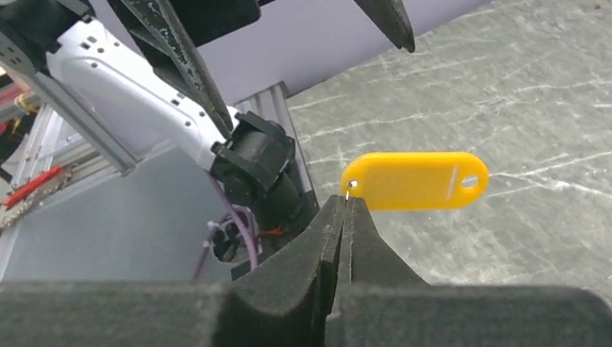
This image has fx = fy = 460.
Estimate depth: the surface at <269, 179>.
Roughly 517 millimeters.
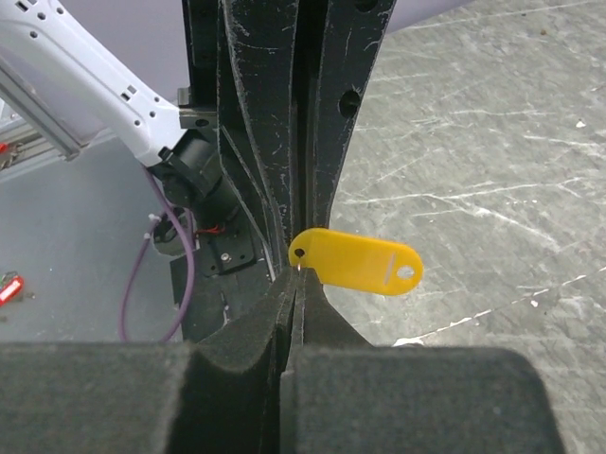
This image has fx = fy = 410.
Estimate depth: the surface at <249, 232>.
Roughly 540 millimeters.
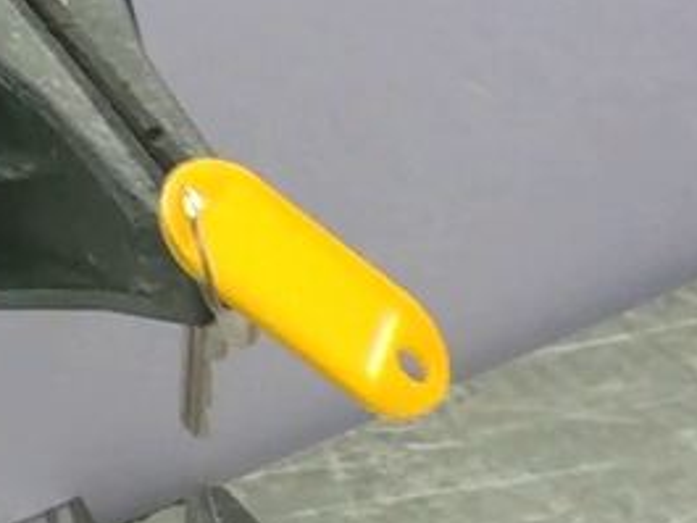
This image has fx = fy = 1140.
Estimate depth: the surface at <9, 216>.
Roughly 201 millimeters.
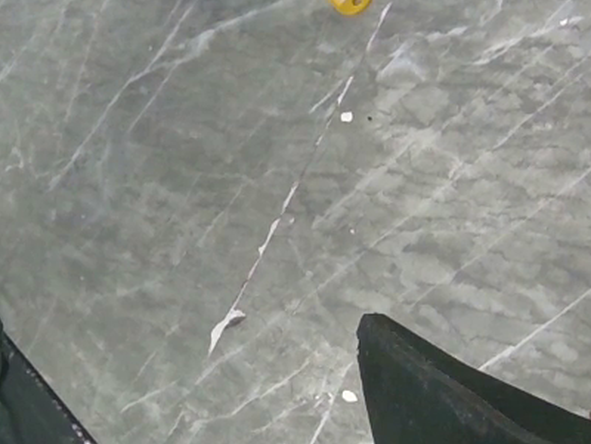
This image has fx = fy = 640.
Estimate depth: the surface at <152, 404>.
Roughly 384 millimeters.
